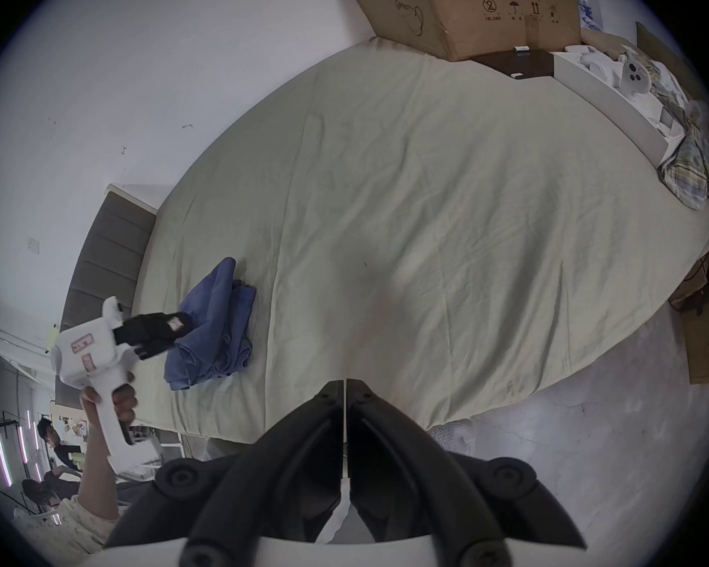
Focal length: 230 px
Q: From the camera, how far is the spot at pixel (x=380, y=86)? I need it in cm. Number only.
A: 39.6
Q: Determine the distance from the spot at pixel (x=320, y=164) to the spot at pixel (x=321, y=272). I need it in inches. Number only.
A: 8.3
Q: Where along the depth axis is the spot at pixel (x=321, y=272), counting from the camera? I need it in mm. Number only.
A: 293
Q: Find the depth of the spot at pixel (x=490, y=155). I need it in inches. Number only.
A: 9.6
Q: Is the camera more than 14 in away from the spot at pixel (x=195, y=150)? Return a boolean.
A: True
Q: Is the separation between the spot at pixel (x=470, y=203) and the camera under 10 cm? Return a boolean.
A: False
